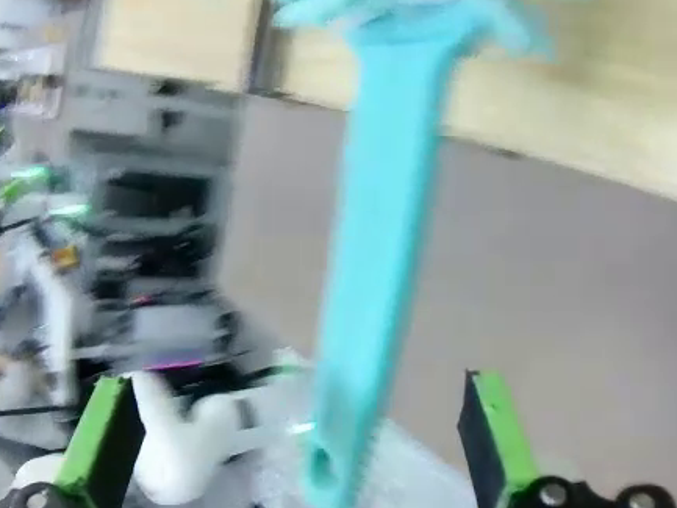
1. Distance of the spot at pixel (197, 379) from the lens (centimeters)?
Roughly 251.1 cm.
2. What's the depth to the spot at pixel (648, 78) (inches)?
Maybe 8.1 in.
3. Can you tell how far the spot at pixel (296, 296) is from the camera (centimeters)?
Estimated at 92.2 cm.
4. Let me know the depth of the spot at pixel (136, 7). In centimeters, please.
Its depth is about 56.4 cm.
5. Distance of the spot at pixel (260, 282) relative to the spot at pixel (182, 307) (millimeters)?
The distance is about 1803 mm.
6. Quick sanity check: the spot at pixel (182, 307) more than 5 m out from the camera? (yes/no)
No.
